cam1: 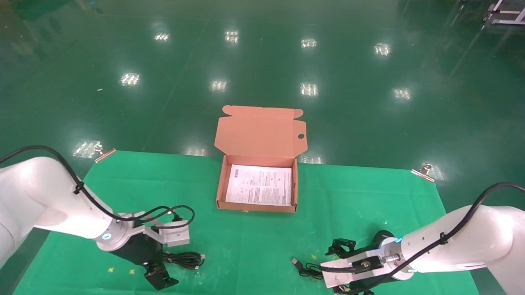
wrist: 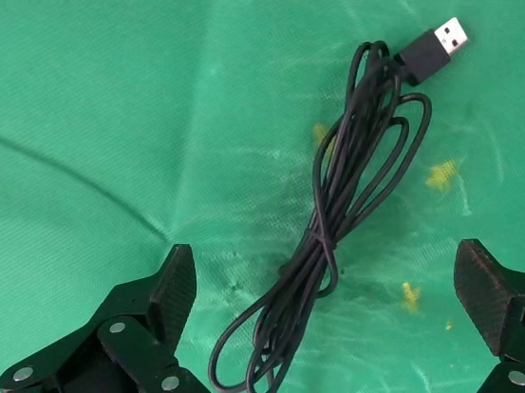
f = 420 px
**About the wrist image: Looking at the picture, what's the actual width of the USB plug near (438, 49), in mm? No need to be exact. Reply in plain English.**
Maybe 15 mm.

